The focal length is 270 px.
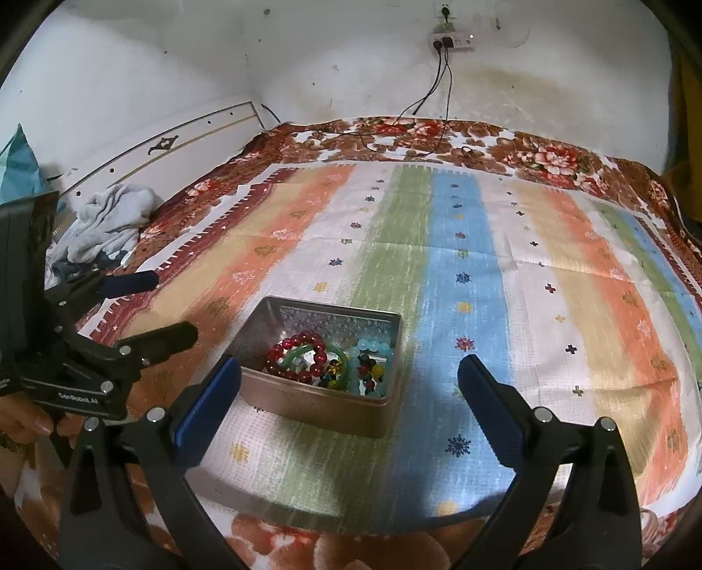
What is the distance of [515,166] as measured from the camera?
72.0 cm

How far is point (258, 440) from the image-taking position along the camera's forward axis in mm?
211

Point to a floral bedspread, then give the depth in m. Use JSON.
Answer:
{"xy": [438, 131], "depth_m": 0.900}

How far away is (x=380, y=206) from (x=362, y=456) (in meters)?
0.465

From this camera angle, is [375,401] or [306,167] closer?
[375,401]

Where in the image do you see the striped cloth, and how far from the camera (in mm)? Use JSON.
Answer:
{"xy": [526, 307], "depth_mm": 304}

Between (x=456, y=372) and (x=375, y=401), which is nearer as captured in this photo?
(x=375, y=401)

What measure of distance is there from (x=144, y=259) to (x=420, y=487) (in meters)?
0.623

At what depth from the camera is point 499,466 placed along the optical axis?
16.6 centimetres

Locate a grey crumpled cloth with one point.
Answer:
(105, 219)

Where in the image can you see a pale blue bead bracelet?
(373,346)

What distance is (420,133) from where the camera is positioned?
92.4cm

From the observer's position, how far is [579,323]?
265 millimetres

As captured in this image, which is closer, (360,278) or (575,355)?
(575,355)

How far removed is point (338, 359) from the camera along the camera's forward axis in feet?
0.882

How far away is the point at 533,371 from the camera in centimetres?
23.4

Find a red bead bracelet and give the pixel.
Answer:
(298,342)

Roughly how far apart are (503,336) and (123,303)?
59.6 cm

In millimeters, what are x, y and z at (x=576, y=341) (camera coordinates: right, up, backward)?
(285, -73, -247)

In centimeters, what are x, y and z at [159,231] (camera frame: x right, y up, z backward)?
(-49.8, 13.6, -56.2)

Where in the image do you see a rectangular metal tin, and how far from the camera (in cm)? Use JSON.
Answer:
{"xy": [306, 403], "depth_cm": 19.4}

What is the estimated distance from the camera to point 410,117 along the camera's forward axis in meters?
0.975

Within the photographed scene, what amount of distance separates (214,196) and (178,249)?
27.8 cm
